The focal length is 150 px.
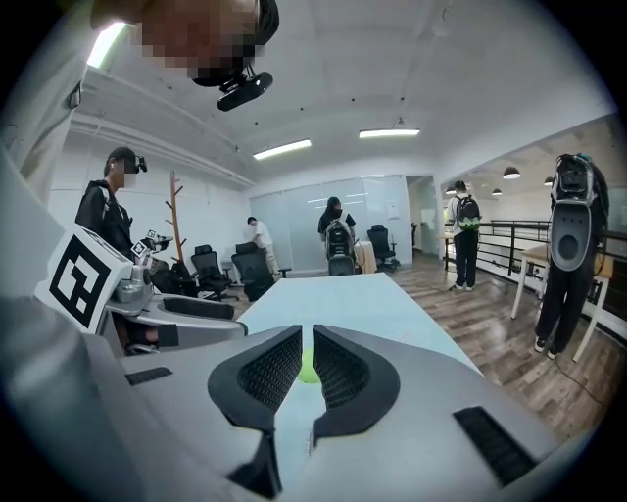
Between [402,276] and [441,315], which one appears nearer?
[441,315]

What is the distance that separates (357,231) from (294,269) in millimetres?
1763

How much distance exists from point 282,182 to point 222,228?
1782mm

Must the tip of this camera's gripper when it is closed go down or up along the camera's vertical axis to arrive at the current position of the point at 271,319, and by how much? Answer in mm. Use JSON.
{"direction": "down", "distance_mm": 237}

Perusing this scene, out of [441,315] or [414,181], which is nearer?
[441,315]

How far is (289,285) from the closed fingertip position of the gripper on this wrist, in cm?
88.6

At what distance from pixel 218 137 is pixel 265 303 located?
11.110 ft

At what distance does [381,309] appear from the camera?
0.565 meters

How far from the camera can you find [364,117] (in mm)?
2318

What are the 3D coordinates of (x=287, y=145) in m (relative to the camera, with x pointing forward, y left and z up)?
(2.281, 0.448, 1.875)

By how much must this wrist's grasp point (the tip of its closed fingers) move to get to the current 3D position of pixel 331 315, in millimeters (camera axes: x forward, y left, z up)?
(478, -85, -213)

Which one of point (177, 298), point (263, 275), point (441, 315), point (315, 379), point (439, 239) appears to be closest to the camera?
point (177, 298)

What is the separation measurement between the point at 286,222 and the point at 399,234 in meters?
2.687

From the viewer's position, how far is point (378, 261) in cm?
308.3

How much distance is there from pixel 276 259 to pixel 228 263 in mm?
1183

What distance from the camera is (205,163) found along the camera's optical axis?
209.4cm

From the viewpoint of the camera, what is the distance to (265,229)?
130.11 inches

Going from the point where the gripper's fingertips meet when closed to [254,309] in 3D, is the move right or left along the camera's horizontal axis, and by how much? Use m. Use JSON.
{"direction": "left", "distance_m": 0.281}

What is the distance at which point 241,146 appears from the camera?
2.851 meters

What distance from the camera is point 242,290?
2879 mm

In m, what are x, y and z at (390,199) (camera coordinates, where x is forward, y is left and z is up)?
(3.060, -1.774, 1.186)

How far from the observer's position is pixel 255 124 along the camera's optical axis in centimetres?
229.6

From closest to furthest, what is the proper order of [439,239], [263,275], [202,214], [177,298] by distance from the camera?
[177,298] < [263,275] < [202,214] < [439,239]

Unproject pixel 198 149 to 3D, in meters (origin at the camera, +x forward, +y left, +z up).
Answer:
(2.103, 2.219, 1.977)

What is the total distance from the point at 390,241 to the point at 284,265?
103.37 inches

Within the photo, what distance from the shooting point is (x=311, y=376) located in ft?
0.908

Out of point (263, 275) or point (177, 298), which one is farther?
point (263, 275)
